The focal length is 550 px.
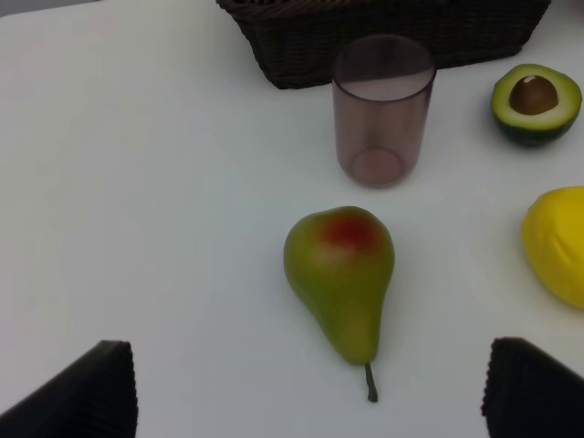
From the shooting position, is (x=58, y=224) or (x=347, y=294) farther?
(x=58, y=224)

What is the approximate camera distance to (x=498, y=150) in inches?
17.83

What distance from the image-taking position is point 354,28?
451 mm

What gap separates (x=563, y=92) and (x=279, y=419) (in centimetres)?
31.2

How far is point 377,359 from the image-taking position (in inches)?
13.97

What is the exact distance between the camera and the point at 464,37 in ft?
1.585

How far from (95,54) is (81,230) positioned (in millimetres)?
210

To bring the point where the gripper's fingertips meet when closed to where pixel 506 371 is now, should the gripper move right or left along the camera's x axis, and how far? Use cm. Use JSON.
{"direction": "right", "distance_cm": 3.8}

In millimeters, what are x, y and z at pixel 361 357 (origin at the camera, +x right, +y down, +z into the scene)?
(39, 81, 333)

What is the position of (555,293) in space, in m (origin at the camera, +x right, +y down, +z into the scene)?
(0.165, 0.045, 0.357)

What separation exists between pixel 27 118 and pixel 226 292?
256 millimetres

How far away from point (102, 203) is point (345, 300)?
0.218m

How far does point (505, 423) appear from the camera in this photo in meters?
0.113

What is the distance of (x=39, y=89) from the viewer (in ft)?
1.682

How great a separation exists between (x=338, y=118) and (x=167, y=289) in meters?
0.171

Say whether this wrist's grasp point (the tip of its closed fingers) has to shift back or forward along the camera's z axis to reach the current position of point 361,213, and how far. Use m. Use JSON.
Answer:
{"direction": "forward", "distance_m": 0.226}

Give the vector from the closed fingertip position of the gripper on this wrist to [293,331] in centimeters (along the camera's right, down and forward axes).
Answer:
(-0.6, 4.3, 24.6)

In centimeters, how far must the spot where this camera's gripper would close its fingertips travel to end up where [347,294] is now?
21.2

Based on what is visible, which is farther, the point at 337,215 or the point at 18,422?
the point at 337,215

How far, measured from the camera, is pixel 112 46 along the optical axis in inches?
21.57

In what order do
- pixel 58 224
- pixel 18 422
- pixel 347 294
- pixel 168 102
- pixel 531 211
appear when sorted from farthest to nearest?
pixel 168 102, pixel 58 224, pixel 531 211, pixel 347 294, pixel 18 422

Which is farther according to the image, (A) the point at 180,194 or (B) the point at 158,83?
(B) the point at 158,83

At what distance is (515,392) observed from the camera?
10.8 cm

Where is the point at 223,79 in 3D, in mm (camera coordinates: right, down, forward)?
(-69, -133, 518)

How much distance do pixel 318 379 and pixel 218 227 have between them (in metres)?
0.139

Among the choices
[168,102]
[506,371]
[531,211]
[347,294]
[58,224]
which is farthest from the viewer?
[168,102]

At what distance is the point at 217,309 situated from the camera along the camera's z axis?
0.381m
